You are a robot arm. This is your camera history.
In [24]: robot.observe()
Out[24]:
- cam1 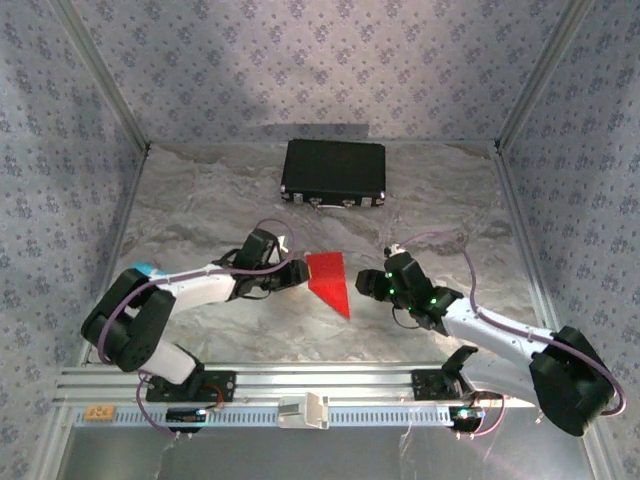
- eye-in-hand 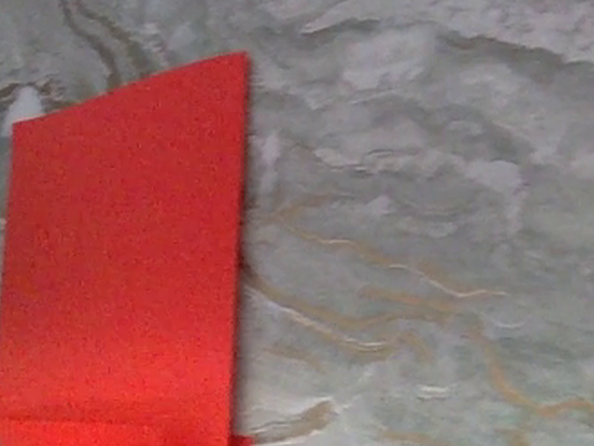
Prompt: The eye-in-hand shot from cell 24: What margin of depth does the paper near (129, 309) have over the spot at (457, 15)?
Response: 2.8 cm

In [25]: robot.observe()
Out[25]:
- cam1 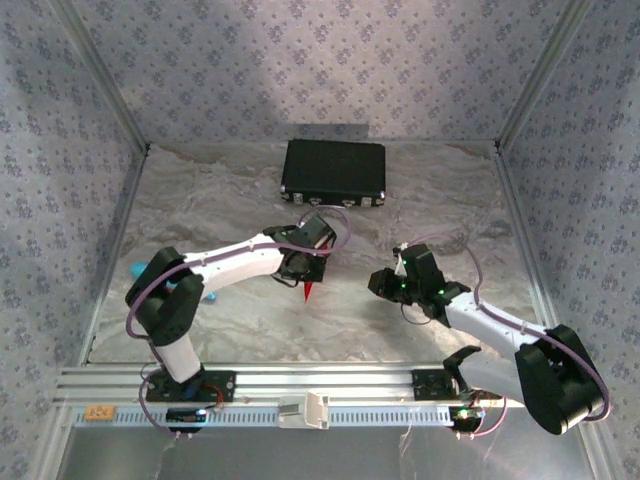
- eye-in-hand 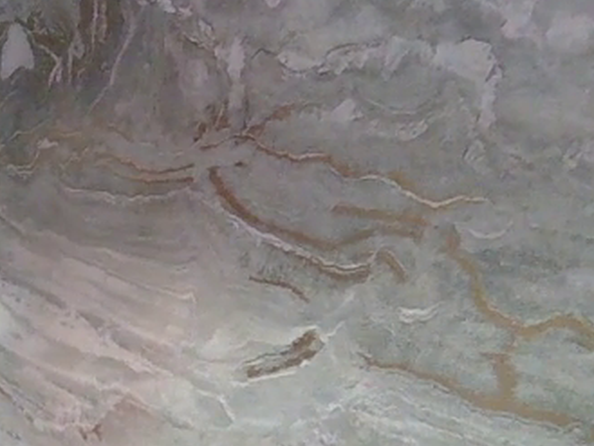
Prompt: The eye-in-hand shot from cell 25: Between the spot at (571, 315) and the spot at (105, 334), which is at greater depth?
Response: the spot at (105, 334)

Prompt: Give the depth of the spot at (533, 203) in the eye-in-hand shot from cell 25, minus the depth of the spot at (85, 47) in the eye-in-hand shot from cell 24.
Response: -11.2 cm

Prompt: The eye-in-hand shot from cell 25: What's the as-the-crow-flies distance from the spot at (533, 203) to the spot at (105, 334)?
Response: 13.0 cm

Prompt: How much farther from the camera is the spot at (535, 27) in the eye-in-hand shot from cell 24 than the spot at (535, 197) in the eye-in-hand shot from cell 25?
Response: 3.6 cm

